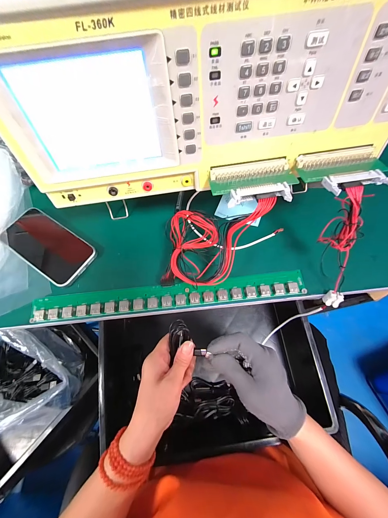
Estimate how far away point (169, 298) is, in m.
0.31
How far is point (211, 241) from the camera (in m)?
0.23
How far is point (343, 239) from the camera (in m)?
0.26
